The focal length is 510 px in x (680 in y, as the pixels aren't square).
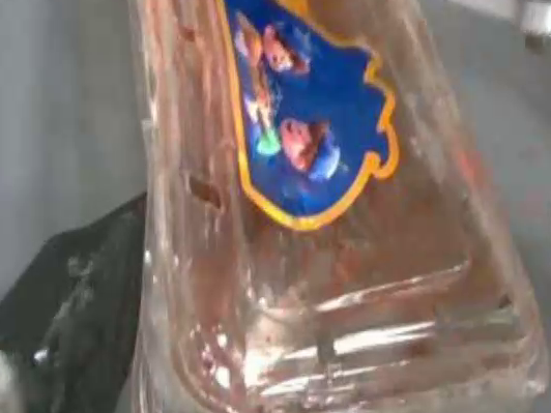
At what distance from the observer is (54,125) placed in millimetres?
148

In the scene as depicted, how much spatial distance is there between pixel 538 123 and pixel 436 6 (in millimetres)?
67

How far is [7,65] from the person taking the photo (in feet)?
0.50

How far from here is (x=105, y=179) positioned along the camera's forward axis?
146 millimetres

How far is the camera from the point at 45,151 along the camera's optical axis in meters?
0.14

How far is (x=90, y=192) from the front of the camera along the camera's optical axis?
0.14m

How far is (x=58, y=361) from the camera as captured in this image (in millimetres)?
83

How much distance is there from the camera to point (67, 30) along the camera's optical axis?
0.542ft

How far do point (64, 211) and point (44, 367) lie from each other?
0.06 meters

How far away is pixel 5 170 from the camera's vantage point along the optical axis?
0.14 meters

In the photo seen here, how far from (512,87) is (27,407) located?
23.3 centimetres

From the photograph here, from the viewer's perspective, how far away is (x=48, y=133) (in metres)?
0.15

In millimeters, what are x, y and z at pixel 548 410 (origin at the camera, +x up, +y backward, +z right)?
(-51, -157, 91)

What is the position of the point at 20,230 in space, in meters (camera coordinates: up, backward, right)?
(-0.004, -0.132, -0.063)

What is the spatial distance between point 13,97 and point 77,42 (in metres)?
0.03

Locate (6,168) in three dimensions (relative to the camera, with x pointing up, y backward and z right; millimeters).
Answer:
(8, -138, -69)
